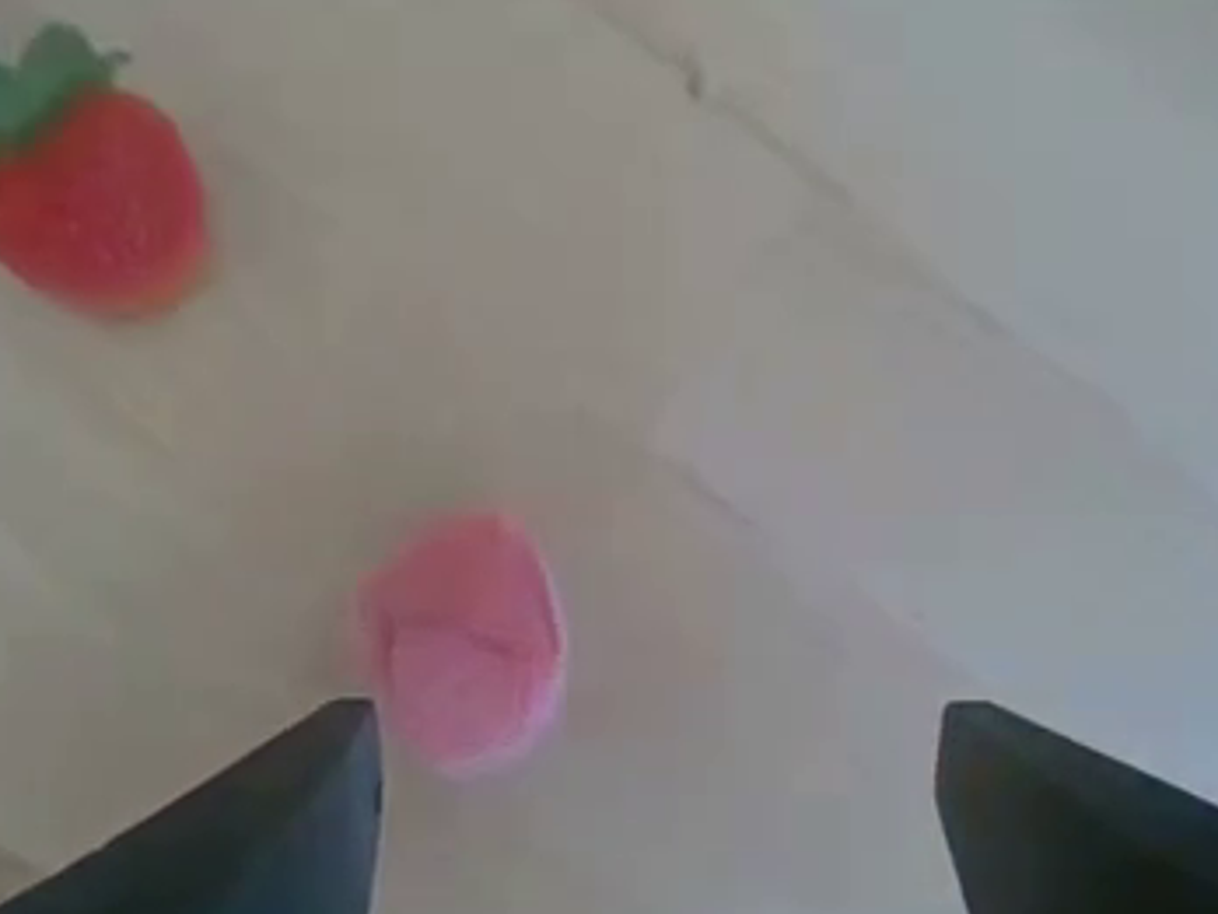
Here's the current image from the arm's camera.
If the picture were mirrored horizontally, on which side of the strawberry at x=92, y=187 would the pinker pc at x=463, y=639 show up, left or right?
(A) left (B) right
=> (A) left
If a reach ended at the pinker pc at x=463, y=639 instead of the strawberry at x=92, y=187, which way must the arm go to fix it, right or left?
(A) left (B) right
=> (A) left
